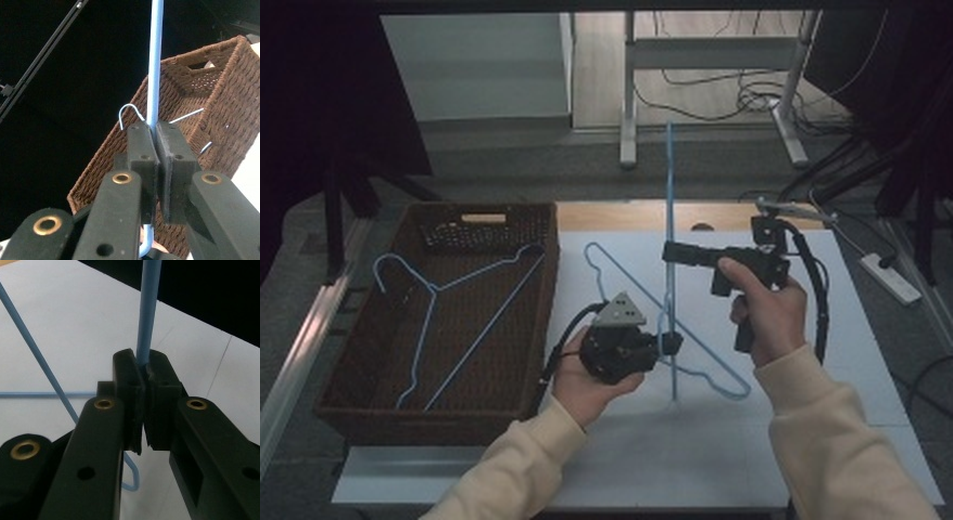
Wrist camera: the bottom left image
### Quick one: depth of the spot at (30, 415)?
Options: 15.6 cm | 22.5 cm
22.5 cm

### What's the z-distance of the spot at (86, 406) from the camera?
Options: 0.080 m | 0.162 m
0.080 m

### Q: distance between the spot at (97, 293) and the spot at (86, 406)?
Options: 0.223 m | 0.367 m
0.367 m

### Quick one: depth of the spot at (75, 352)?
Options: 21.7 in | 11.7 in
11.7 in

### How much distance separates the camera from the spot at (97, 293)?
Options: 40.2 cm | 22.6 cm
40.2 cm

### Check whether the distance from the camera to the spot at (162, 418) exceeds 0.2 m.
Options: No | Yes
No

